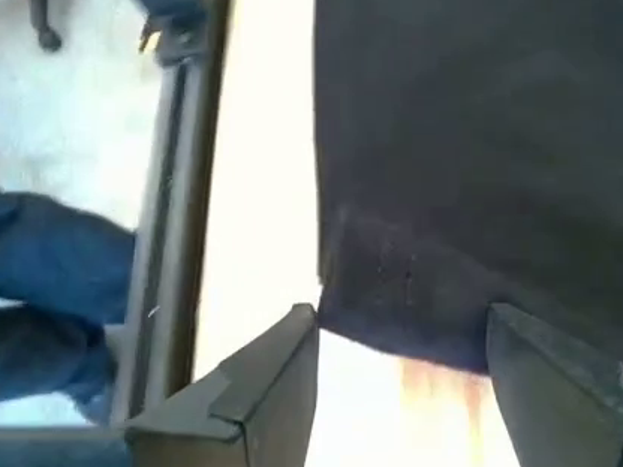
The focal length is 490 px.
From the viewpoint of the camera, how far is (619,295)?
0.410ft

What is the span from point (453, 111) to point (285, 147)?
0.065 meters

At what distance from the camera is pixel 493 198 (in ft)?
0.479

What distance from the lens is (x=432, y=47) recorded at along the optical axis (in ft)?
0.576

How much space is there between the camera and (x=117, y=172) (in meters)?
1.314

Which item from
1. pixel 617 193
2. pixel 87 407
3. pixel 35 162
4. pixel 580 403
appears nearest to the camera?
pixel 580 403

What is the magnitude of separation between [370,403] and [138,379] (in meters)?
0.080

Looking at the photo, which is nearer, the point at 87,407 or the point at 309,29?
the point at 309,29

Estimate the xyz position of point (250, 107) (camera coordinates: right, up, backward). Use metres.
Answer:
(-0.024, 0.052, -0.206)

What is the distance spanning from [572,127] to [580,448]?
11.5 cm

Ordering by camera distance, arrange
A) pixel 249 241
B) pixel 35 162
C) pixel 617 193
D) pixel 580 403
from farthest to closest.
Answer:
pixel 35 162
pixel 249 241
pixel 617 193
pixel 580 403

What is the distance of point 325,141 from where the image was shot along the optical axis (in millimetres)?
172

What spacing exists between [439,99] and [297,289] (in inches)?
3.22

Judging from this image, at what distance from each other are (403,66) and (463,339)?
102 mm

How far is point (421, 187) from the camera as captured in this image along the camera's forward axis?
0.154 m

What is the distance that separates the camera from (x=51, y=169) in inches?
54.91

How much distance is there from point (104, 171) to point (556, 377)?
139.3 cm

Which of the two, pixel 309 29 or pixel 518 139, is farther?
pixel 309 29

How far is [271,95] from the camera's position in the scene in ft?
0.671

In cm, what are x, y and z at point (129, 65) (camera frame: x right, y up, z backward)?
(-51.6, 48.3, -147.3)

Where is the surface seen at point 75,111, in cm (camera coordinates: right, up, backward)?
(-66.0, 34.4, -146.2)

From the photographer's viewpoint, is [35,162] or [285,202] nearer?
[285,202]

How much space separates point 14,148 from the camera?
58.16 inches
